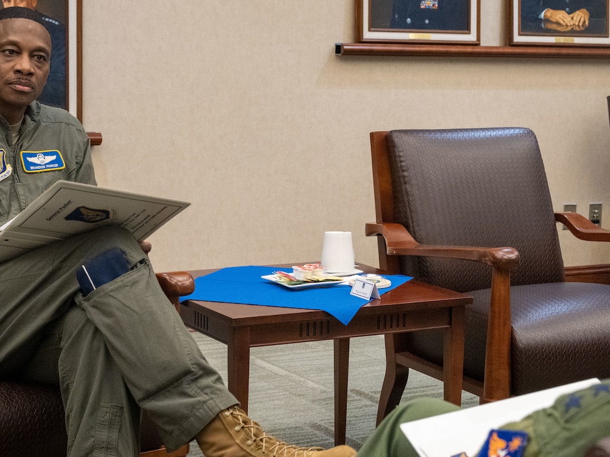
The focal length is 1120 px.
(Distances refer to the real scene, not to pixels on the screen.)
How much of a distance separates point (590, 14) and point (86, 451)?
16.2 ft

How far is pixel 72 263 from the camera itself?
2.82 meters

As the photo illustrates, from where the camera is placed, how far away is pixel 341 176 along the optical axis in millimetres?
6307

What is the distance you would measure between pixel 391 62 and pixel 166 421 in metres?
3.95

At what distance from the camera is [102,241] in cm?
284

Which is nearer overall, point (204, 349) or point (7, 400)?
point (7, 400)

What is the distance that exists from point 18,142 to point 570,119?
425 cm

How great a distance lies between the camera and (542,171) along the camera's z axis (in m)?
4.34

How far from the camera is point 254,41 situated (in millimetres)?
6039

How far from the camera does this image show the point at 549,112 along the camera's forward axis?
6729 mm

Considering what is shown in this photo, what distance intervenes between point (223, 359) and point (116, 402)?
2.85 metres

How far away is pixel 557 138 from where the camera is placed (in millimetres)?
6761

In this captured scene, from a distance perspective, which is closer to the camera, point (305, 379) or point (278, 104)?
point (305, 379)

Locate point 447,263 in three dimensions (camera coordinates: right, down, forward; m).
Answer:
(0.51, 0.13, 3.99)

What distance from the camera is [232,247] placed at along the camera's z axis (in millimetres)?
6129

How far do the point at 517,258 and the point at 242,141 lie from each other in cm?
282

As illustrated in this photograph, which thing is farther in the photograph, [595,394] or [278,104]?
[278,104]

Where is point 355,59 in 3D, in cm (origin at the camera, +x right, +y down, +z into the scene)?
(28, -95, 626)

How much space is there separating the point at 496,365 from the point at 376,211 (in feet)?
3.27

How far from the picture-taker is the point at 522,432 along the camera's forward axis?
42.9 inches

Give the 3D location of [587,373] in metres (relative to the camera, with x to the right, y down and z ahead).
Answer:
(0.88, 0.45, 3.48)

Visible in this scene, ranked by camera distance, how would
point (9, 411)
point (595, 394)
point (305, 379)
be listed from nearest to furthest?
point (595, 394)
point (9, 411)
point (305, 379)

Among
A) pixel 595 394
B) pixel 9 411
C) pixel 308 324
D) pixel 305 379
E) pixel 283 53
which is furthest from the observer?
pixel 283 53
